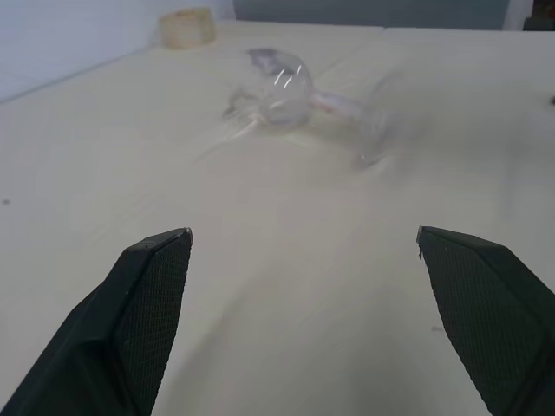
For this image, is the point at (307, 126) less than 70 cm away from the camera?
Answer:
Yes.
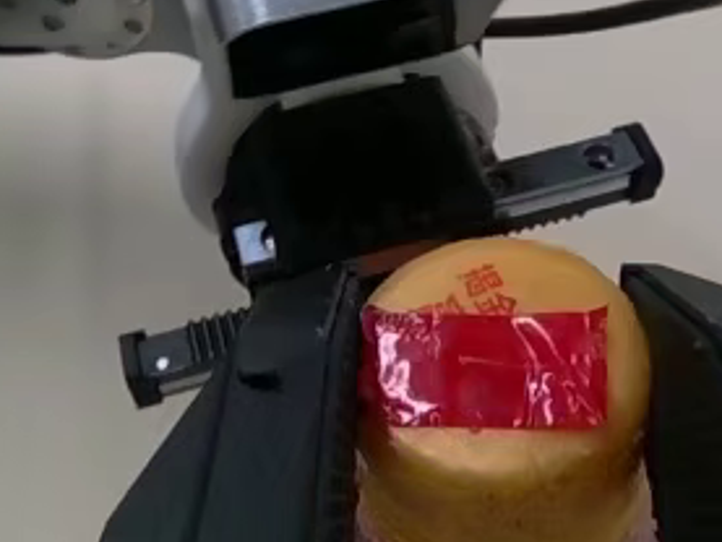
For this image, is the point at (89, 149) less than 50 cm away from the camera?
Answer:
Yes.
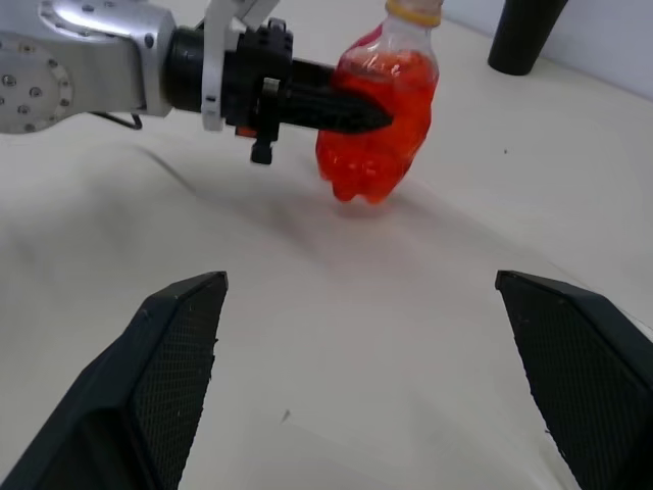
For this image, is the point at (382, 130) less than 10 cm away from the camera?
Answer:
No.
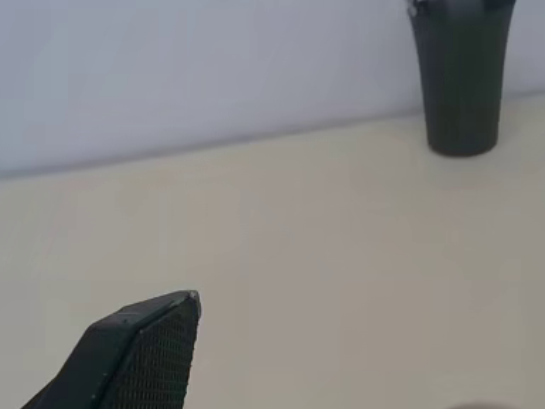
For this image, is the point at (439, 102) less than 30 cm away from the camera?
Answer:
No.
